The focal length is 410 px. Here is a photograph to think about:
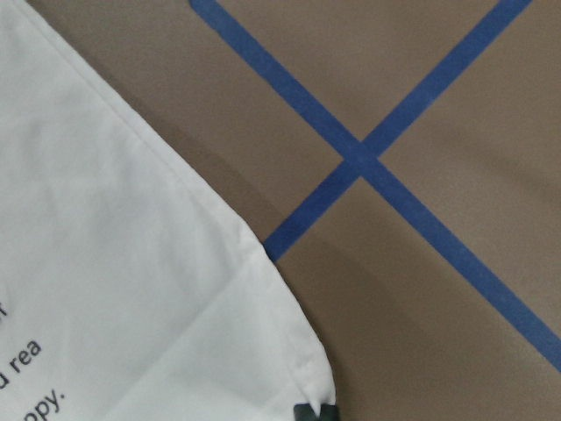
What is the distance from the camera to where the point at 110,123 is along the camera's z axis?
179 mm

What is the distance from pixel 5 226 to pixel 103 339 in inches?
2.66

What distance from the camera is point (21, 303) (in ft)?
0.593

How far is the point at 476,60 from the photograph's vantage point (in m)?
0.174

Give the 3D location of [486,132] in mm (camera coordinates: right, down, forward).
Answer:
(87, -33, 173)

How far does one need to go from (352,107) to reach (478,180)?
62mm

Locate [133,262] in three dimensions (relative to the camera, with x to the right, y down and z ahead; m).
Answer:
(-0.065, 0.023, 0.178)

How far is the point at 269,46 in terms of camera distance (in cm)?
17.9

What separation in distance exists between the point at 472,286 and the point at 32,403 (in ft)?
0.655

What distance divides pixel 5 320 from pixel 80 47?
5.02 inches

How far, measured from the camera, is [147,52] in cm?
18.1

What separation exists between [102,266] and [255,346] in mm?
75

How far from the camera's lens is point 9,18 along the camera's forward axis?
0.182 meters

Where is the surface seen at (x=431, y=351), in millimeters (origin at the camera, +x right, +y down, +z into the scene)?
(64, 61, 173)

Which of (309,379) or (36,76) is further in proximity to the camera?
(36,76)

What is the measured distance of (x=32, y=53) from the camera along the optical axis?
18.1 cm

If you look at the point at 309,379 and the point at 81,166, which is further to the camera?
the point at 81,166

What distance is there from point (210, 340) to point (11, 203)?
108 mm

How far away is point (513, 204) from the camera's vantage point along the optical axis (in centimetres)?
17.2

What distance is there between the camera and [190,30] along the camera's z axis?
181mm
